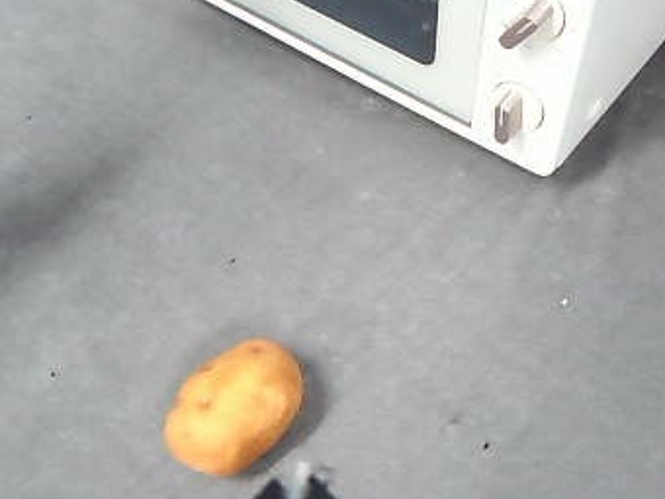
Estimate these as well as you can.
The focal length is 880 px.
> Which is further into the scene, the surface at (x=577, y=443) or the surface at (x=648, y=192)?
surface at (x=648, y=192)
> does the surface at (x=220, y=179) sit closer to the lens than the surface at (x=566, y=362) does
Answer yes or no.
No
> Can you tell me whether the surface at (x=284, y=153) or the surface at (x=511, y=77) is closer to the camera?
surface at (x=511, y=77)
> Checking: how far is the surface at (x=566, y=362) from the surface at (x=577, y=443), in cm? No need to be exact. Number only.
5
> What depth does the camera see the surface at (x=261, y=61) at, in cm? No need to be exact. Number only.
71
